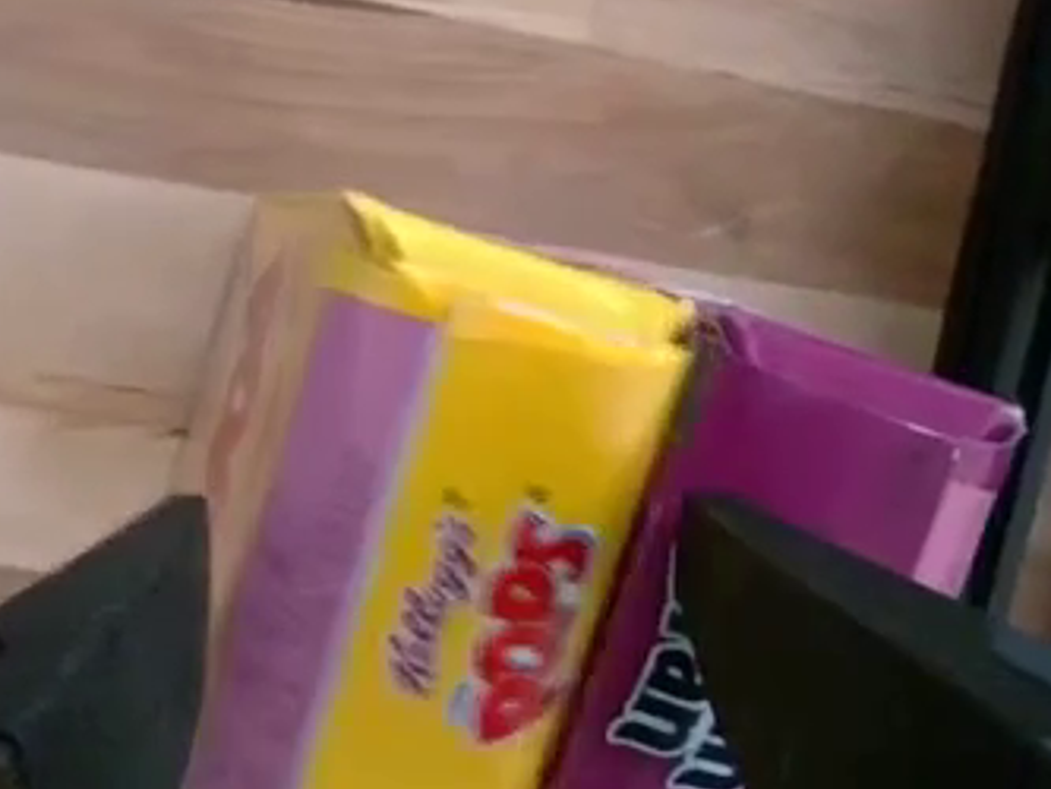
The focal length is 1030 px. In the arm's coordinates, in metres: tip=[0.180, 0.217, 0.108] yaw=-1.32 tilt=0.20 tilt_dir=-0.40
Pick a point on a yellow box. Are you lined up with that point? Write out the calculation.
Yellow box: at (449, 373)
Going straight down, the gripper lands at: (477, 534)
Gap right in the picture ~ -0.004 m
Gap up in the picture ~ 0.019 m
Picture right, in the arm's axes = (cos(yaw), sin(yaw)) = (cos(-1.32), sin(-1.32)) = (0.248, -0.969)
Picture up, in the arm's axes = (-sin(yaw), cos(yaw)) = (0.969, 0.248)
Move = gap right * picture right + gap up * picture up = -0.004 * (0.248, -0.969) + 0.019 * (0.969, 0.248) = (0.017, 0.009) m
New position = tip + move = (0.180, 0.217) + (0.017, 0.009) = (0.197, 0.226) m
Length of the move = sqrt(0.017**2 + 0.009**2) = 0.019 m
Lined up (within 0.02 m)? 0.019 < 0.02, so yes
